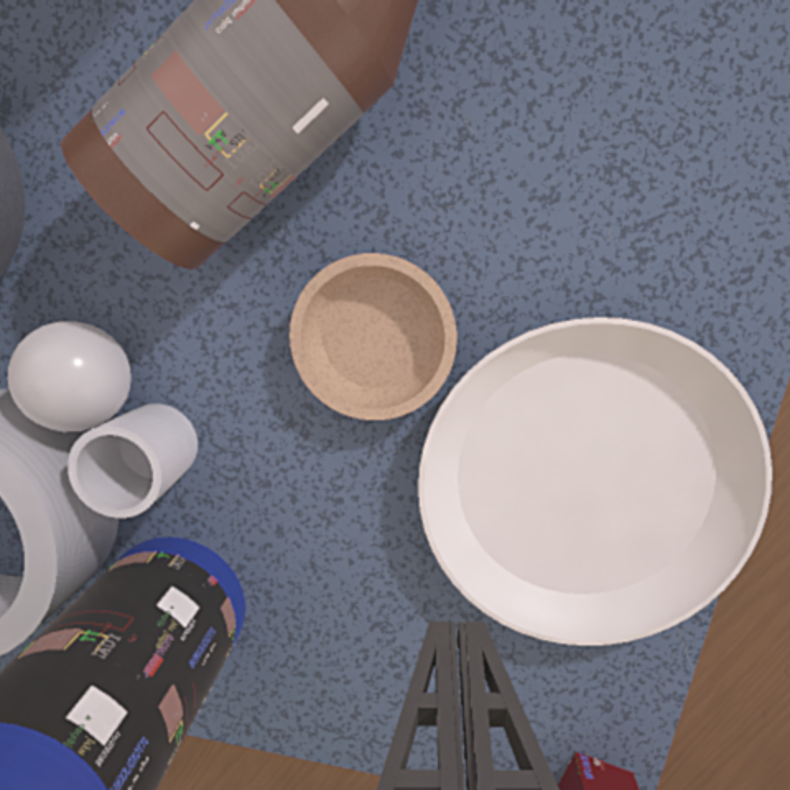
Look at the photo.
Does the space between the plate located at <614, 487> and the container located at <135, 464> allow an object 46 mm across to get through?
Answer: Yes
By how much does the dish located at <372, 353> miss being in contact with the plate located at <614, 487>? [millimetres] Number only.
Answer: 5
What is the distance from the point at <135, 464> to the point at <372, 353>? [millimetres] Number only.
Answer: 111
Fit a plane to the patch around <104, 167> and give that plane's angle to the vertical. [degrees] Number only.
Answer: 81
